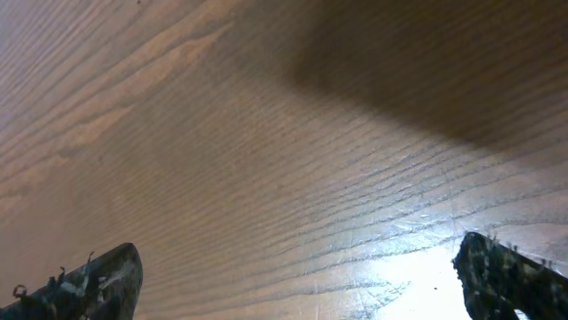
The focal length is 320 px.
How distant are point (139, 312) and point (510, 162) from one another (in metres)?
0.28

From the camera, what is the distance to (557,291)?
66 millimetres

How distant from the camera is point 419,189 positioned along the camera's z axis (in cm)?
16.1

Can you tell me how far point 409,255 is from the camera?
0.551ft

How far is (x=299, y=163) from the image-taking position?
0.19 metres

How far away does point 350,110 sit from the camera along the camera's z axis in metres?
0.17

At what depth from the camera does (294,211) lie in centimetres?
19.3

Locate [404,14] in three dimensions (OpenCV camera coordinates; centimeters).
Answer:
(6.0, -7.2, 15.3)

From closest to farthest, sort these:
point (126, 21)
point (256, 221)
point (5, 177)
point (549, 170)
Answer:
point (549, 170) < point (256, 221) < point (126, 21) < point (5, 177)

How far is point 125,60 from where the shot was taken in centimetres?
23.4

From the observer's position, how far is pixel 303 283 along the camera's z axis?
197 millimetres

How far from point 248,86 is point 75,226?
0.22 m

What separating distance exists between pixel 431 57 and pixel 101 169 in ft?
0.83

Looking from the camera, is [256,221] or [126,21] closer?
[256,221]

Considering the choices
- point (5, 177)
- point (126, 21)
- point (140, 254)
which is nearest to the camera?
point (126, 21)

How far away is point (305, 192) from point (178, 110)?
10.5 cm

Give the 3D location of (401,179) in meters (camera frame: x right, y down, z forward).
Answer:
(0.062, 0.010, 0.164)

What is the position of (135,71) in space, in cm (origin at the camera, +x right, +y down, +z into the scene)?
(-10.8, -6.4, 23.1)

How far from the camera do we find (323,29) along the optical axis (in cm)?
17.1

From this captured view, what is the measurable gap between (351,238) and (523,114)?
104 millimetres

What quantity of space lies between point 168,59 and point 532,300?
0.735 ft

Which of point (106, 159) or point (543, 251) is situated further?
point (106, 159)

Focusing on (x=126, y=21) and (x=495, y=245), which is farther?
(x=126, y=21)
